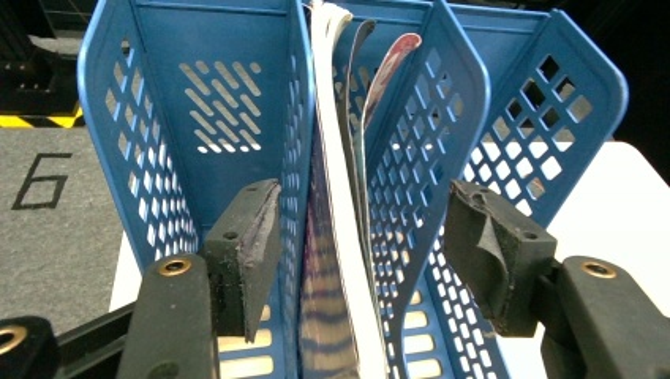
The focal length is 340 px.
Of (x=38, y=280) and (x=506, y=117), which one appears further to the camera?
(x=38, y=280)

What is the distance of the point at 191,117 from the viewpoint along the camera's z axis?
243 millimetres

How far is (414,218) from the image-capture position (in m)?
0.24

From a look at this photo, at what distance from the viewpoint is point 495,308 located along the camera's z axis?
0.262 ft

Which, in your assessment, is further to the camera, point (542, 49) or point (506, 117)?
point (506, 117)

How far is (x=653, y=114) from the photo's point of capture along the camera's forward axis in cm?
125.2

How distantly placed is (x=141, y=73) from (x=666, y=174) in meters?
1.64

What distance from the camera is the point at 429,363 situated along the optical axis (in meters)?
0.34

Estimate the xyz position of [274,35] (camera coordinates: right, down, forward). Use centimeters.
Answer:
(-3.6, -9.2, 20.3)

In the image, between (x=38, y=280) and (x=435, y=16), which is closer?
(x=435, y=16)

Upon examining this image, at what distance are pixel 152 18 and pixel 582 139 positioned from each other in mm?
252

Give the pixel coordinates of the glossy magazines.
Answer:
(340, 261)

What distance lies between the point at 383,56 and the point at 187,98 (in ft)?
0.44

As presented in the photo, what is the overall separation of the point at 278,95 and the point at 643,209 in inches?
23.49

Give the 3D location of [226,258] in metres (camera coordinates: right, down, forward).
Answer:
(-0.022, 0.014, 0.070)

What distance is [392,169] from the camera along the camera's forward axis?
0.27m

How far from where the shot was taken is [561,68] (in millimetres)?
212

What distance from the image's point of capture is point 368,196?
0.32 metres
